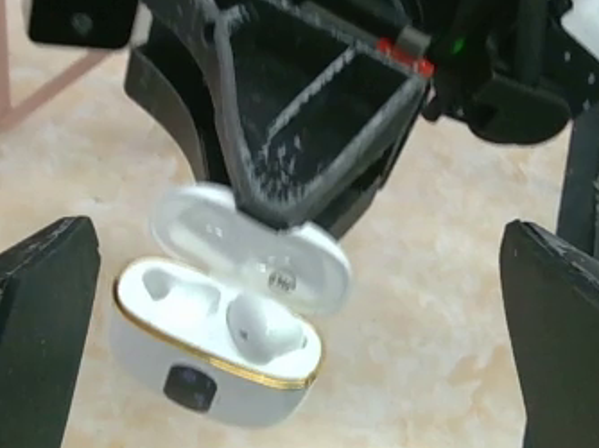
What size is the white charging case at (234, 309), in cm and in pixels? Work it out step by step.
Actual span ≈ 5.0 cm
Edge pixels: (130, 265), (321, 346)
Apparent span = sqrt((321 - 130)^2 + (346 - 265)^2) = 207 px
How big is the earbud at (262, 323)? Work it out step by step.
Actual span ≈ 1.6 cm
Edge pixels: (248, 294), (279, 356)
Apparent span = sqrt((279 - 248)^2 + (356 - 294)^2) = 69 px
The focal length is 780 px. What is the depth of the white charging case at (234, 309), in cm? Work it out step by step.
Depth = focal length * actual span / apparent span = 780 * 5.0 / 207 = 18.8 cm
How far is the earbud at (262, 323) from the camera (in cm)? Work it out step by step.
Depth = focal length * actual span / apparent span = 780 * 1.6 / 69 = 18.1 cm
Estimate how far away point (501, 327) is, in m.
0.512
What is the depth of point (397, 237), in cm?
54.7
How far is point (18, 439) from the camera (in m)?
0.109
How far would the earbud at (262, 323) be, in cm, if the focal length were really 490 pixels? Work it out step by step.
Depth = focal length * actual span / apparent span = 490 * 1.6 / 69 = 11.4 cm
